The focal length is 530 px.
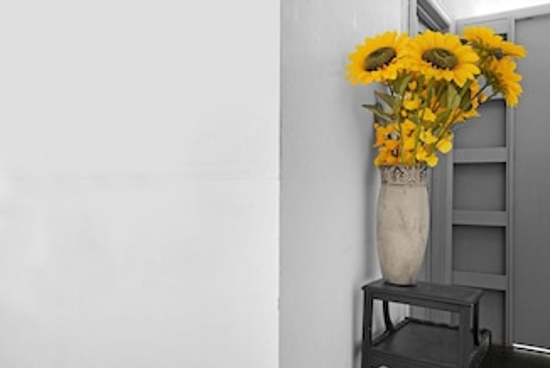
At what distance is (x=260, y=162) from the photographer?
5.87 feet

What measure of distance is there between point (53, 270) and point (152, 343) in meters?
0.67

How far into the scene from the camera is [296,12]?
1.84 meters

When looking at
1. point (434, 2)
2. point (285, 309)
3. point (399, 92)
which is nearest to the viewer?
point (285, 309)

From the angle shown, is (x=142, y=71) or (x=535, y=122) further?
(x=535, y=122)

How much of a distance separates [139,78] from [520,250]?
293 centimetres

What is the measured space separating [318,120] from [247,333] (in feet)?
2.65

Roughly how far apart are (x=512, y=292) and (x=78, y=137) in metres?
3.08

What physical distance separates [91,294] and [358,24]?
1633 millimetres

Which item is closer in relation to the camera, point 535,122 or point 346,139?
point 346,139

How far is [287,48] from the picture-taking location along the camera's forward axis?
5.87 feet

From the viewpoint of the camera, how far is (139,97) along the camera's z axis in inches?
81.1

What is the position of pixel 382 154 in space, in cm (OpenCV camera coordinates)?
(43, -13, 234)

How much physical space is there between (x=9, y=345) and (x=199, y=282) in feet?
4.34

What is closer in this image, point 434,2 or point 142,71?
point 142,71

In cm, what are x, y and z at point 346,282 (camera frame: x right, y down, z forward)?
(28, 41, 229)

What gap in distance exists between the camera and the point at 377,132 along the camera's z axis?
243 centimetres

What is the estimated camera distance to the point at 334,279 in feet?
7.13

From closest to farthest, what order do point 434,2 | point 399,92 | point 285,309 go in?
1. point 285,309
2. point 399,92
3. point 434,2

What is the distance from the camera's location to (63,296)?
2.31 m

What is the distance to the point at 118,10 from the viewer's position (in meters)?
2.10

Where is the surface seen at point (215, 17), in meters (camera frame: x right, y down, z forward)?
(-0.22, -0.59, 1.87)

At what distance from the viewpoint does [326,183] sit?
2.09m
